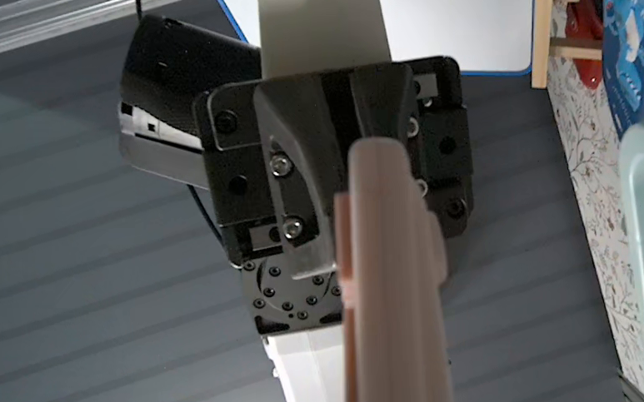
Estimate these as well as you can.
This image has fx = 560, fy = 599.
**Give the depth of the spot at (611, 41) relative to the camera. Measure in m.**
around 0.430 m

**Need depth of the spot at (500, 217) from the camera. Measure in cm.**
around 82.9 cm

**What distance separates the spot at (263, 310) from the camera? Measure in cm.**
around 31.4 cm

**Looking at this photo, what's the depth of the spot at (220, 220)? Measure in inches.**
around 8.7 in

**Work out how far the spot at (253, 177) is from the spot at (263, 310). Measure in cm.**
around 11.8 cm

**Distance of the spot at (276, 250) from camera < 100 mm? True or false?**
false

